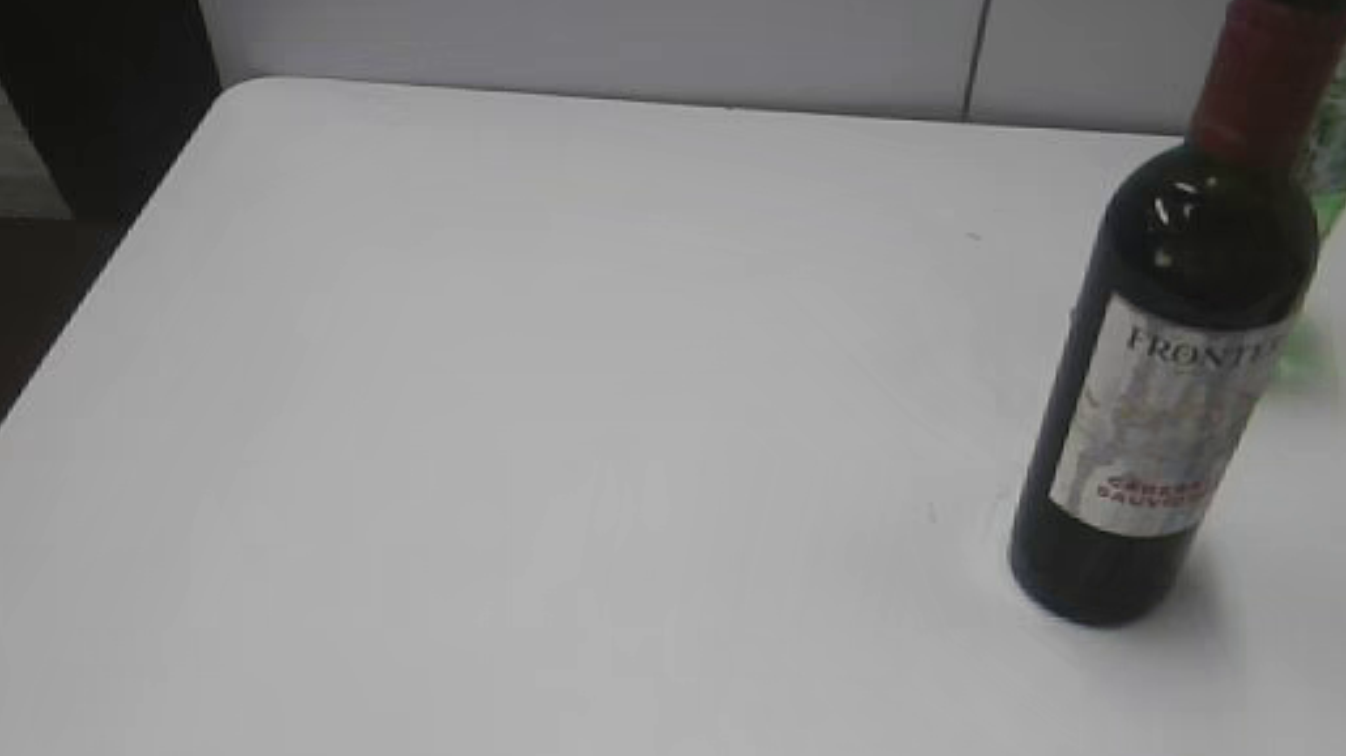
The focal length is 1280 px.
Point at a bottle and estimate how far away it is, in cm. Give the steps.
Pixel: (1206, 244)
Edges: (1096, 248), (1294, 314)
Apparent size = sqrt((1294 - 1096)**2 + (314 - 248)**2) = 209 px
Real size ~ 5.6 cm
Distance = focal length * real size / apparent size = 1280 * 5.6 / 209 = 34.3 cm
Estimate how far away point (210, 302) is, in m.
0.57
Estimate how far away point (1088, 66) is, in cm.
70.0
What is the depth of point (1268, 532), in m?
0.50
